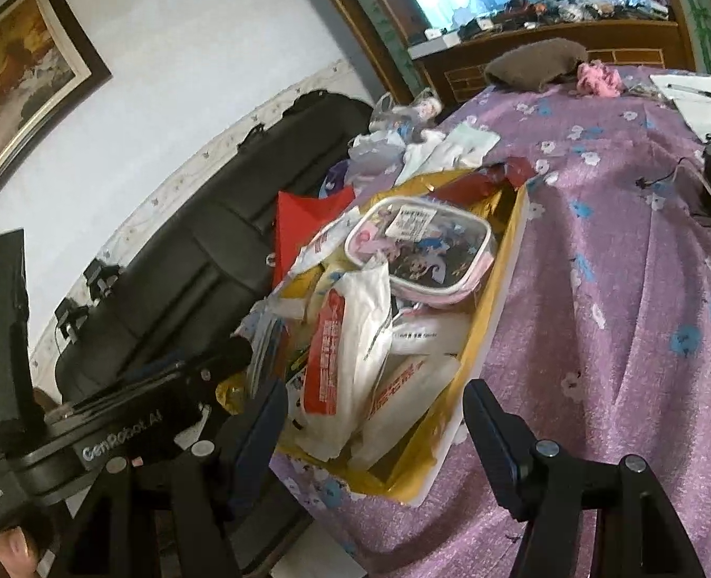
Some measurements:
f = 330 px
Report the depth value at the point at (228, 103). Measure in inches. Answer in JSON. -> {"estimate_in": 48.4}
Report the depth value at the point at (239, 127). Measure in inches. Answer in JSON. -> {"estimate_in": 50.6}
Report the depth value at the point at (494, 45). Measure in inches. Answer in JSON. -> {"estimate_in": 37.0}
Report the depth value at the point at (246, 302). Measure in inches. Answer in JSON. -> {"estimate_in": 42.9}
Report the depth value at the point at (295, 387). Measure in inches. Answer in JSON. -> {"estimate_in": 8.3}
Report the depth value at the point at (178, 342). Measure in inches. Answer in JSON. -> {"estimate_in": 39.5}
